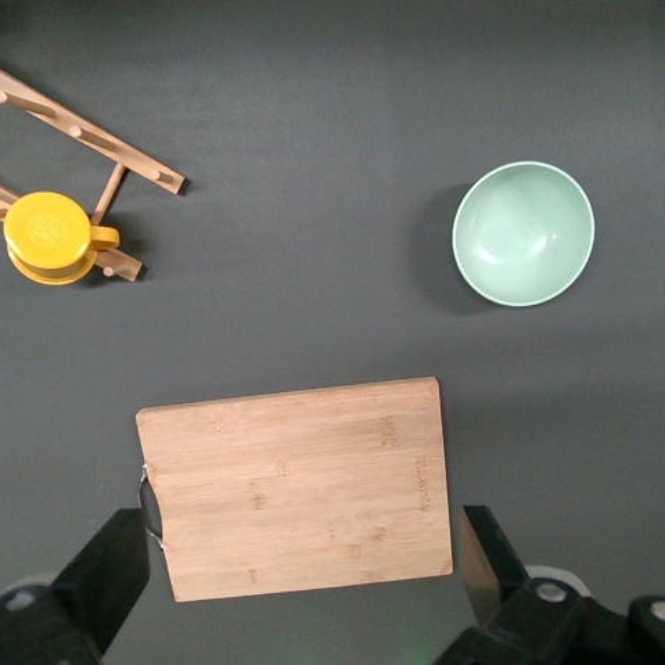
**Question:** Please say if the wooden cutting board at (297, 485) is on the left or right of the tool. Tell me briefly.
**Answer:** left

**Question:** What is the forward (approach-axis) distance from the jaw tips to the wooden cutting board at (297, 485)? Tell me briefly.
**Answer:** I'd say 424 millimetres.

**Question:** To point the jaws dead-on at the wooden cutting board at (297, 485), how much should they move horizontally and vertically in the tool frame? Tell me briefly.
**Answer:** The gripper should go 38 millimetres left and 140 millimetres down.

